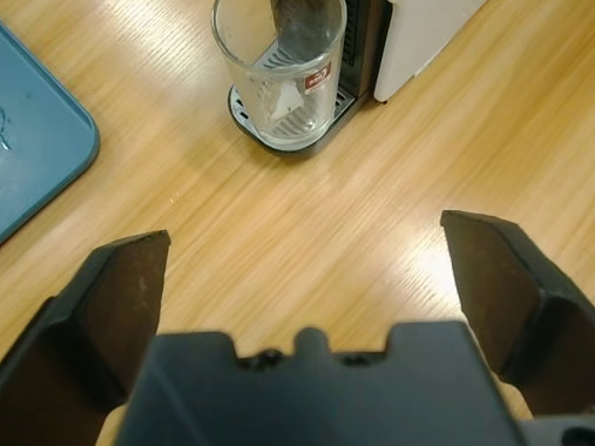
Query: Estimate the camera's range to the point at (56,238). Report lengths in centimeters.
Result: ~28.4 centimeters
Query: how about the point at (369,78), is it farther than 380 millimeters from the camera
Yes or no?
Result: No
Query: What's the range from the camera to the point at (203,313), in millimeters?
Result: ~260 millimeters
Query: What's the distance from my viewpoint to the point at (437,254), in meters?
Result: ~0.263 meters
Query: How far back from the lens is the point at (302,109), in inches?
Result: ~8.8 inches
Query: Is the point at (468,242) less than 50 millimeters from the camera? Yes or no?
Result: No
